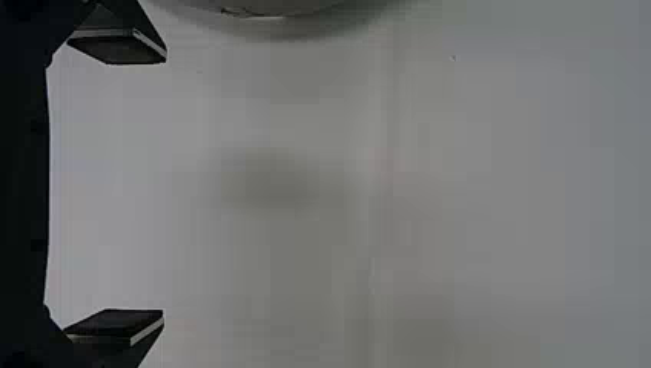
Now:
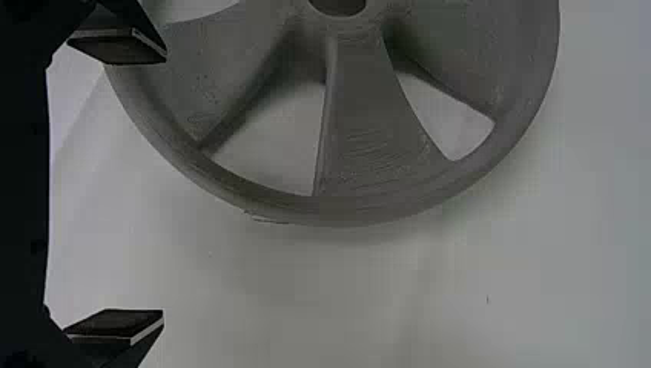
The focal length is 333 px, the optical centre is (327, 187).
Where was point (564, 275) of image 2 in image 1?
[513, 25]
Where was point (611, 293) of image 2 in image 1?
[555, 31]
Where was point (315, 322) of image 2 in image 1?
[311, 106]
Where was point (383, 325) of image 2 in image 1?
[370, 96]
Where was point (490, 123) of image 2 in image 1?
out of view
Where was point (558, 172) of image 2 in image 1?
out of view
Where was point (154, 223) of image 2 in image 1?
hidden
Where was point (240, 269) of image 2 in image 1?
[231, 77]
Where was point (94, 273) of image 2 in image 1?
[97, 112]
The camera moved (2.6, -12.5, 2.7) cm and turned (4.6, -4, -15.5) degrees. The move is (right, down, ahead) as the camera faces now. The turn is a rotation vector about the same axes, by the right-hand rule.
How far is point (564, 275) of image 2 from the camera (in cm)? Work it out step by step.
Same point in image 1: (513, 25)
Lens distortion: small
Without the rotation = (513, 25) rotated by (-4.6, 4, 15.5) degrees = (573, 109)
Parallax in y = 109 − 275 = -166 px
Pixels from centre = 109 − 187 = -78 px
Depth = (focal length × move down − pixels from centre × move ahead) / parallax = (333 × (-12.5) − (-78) × 2.7) / (-166) = (-4162.5 − (-210.6)) / (-166) = -3951.9 / (-166) = 23.8 cm
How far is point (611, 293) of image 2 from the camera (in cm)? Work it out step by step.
Same point in image 1: (555, 31)
Lens distortion: small
Without the rotation = (555, 31) rotated by (-4.6, 4, 15.5) degrees = (615, 125)
Parallax in y = 125 − 293 = -168 px
Pixels from centre = 125 − 187 = -62 px
Depth = (focal length × move down − pixels from centre × move ahead) / parallax = (333 × (-12.5) − (-62) × 2.7) / (-168) = (-4162.5 − (-167.4)) / (-168) = -3995.1 / (-168) = 23.8 cm
